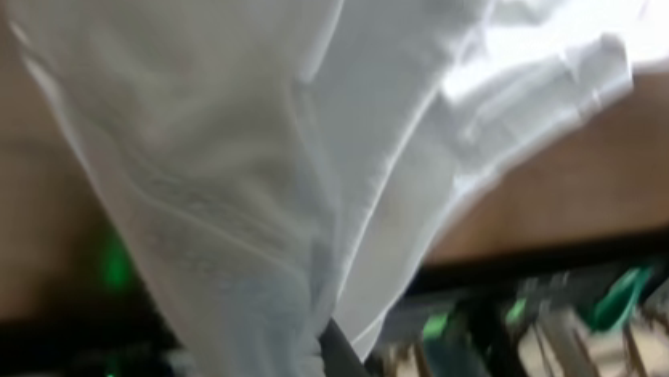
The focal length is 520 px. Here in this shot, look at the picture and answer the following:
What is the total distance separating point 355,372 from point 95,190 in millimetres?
192

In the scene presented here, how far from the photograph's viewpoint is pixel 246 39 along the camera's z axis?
19.8 centimetres

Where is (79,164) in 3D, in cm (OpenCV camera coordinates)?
(-11.0, -1.0, 21.6)

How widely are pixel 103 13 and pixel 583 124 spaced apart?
0.24 meters

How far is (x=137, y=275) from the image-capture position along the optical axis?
28.6cm

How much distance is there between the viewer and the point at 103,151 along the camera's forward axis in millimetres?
211

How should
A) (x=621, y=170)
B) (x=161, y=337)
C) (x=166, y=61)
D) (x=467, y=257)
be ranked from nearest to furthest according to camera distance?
(x=166, y=61) → (x=161, y=337) → (x=621, y=170) → (x=467, y=257)

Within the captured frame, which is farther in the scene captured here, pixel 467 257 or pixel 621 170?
pixel 467 257

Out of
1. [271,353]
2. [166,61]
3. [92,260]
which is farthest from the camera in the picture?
[92,260]

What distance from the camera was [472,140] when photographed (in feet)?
0.90

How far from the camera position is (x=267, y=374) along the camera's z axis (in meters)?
0.07

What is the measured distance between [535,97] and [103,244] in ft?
0.75

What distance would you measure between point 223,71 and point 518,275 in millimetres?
263

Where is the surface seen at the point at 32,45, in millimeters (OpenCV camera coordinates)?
(-106, -50, 172)

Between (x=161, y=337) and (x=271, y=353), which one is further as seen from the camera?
(x=161, y=337)

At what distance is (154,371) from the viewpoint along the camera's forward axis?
30.5 centimetres

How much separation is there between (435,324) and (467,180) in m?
0.14

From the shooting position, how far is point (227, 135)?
0.22 meters

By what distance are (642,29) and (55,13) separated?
25.1 centimetres

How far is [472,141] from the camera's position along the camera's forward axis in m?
0.27

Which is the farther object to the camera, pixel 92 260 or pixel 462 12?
pixel 92 260

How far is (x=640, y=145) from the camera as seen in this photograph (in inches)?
12.52

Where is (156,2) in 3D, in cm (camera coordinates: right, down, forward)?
(-6.4, -6.7, 17.8)
